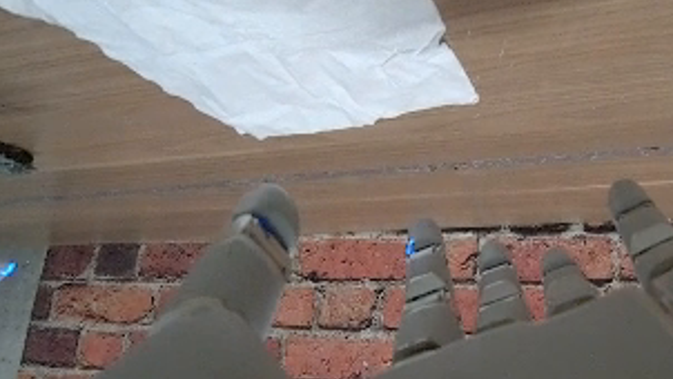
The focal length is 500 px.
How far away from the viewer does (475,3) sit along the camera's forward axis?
0.236 meters

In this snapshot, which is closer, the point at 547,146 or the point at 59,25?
the point at 59,25

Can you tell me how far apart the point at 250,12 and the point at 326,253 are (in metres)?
0.554

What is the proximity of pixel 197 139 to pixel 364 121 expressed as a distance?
0.154 metres

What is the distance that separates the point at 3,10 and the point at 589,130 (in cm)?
36.5

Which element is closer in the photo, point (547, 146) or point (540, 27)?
point (540, 27)

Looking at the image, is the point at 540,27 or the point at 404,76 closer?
the point at 540,27

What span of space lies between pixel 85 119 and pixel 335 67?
0.722 ft

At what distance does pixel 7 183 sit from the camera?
62.5 centimetres

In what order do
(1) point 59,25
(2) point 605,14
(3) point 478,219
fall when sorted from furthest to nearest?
1. (3) point 478,219
2. (1) point 59,25
3. (2) point 605,14

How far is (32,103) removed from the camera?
0.407m

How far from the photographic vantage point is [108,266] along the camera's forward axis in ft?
3.159

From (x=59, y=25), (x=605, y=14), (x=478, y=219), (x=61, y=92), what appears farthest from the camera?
(x=478, y=219)

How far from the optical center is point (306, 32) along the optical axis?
274 millimetres

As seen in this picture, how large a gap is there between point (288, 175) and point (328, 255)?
11.36 inches

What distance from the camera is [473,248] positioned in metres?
0.690

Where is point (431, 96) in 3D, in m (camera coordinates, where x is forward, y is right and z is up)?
(0.330, 0.065, 0.057)

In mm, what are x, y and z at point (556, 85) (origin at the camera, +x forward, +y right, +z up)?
(300, 141, 61)

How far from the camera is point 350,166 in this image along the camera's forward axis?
0.481m

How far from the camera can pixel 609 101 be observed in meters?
0.311

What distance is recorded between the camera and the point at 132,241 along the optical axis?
0.932 meters

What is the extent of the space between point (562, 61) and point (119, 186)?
1.627ft

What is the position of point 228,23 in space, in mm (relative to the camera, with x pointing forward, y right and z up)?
(275, -52, 78)
